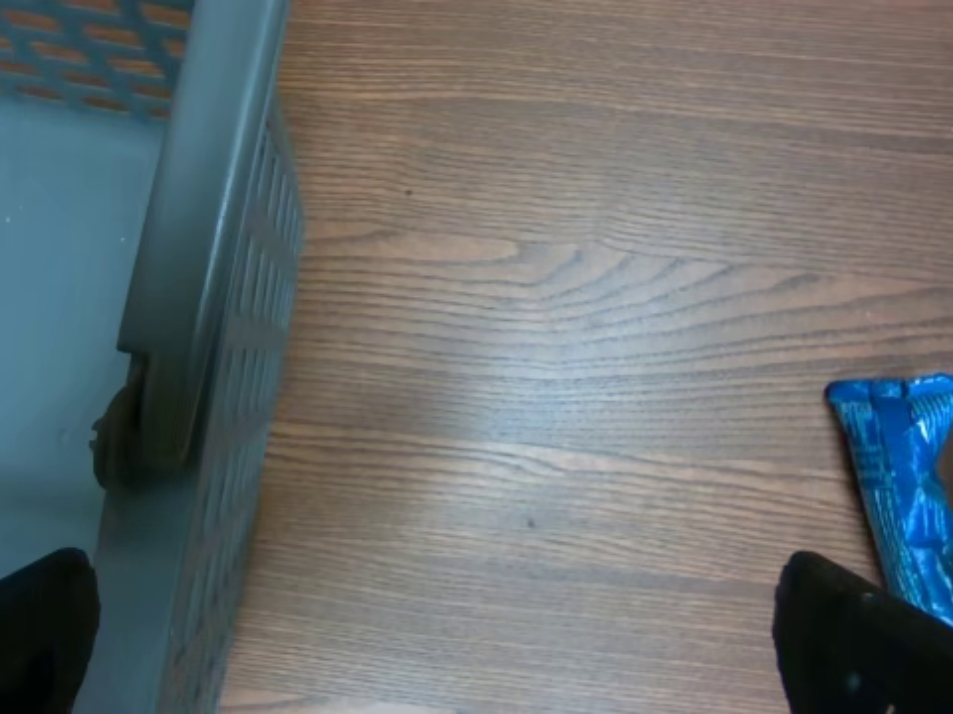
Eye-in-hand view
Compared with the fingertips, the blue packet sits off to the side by 275 millimetres right.
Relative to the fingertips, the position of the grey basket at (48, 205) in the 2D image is higher.
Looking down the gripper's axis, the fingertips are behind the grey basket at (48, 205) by 317 millimetres.
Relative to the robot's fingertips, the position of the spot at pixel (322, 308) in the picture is higher.
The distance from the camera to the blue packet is 374 millimetres.
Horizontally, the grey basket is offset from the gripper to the left.
